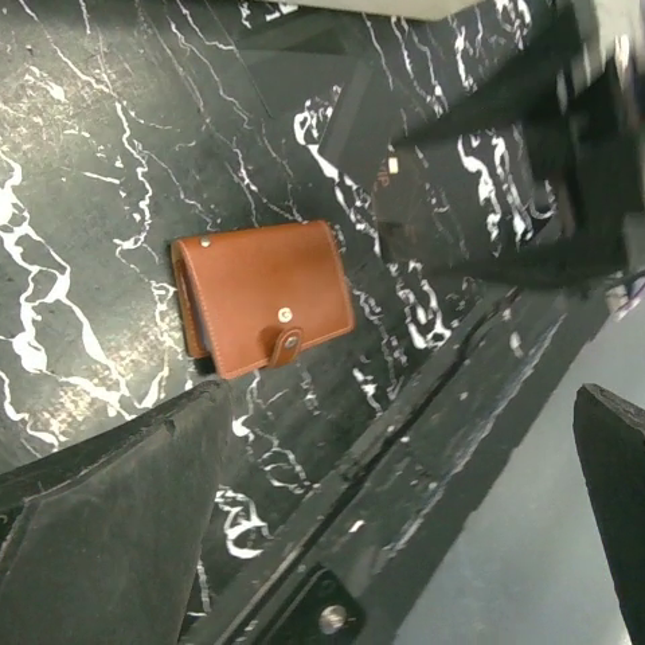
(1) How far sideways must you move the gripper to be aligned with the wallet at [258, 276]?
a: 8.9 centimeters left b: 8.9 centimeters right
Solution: a
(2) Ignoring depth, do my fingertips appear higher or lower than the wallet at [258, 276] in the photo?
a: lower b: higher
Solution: a
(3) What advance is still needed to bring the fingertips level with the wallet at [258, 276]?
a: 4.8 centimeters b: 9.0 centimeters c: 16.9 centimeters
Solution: c
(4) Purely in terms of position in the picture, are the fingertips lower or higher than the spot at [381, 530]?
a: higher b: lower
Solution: a
